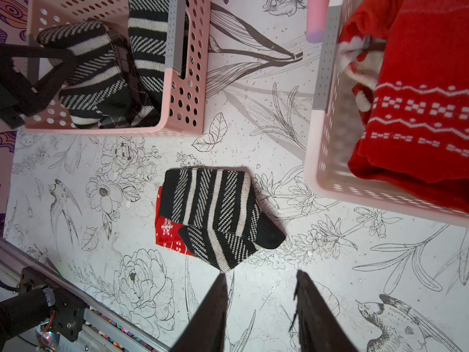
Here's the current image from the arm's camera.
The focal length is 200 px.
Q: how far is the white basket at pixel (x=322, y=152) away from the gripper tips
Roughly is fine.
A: 0.12m
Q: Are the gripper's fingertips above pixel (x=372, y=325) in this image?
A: yes
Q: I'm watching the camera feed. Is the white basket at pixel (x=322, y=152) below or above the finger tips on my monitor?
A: above
